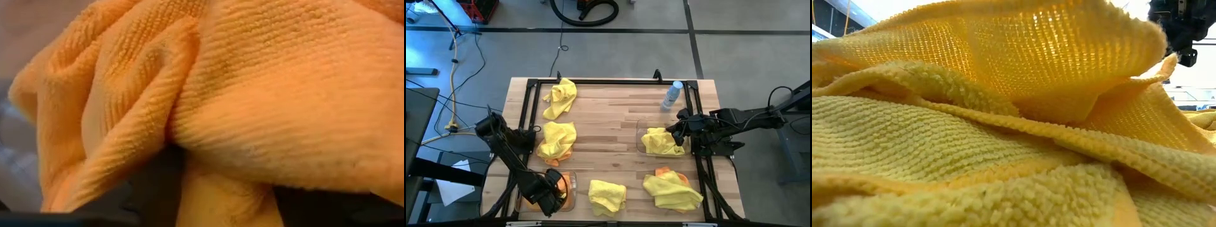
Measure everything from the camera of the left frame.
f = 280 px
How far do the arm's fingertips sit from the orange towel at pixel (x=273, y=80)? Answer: Around 4.3 cm.
